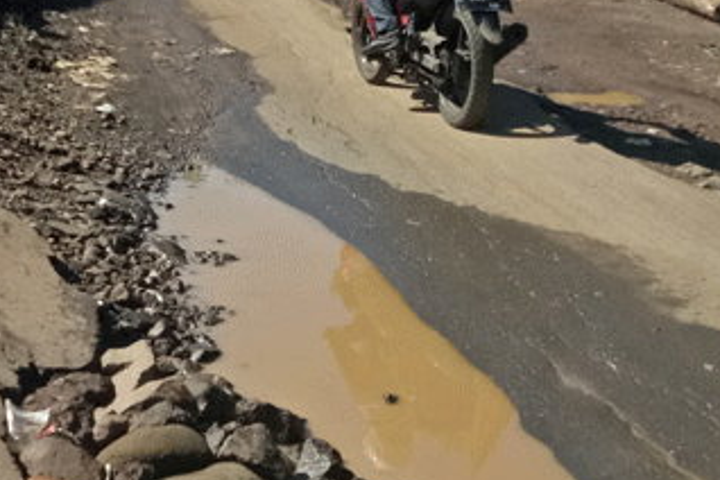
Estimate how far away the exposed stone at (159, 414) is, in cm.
407.8
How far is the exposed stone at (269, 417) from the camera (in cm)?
430.5
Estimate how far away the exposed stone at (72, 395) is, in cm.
416.8
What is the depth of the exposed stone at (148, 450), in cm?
384.5
